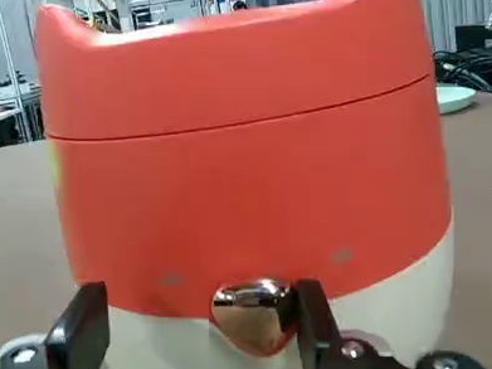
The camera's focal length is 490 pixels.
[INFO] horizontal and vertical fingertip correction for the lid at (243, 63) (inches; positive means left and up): (-0.5, +2.9)
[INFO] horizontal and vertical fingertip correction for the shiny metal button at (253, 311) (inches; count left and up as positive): (-0.6, -0.1)
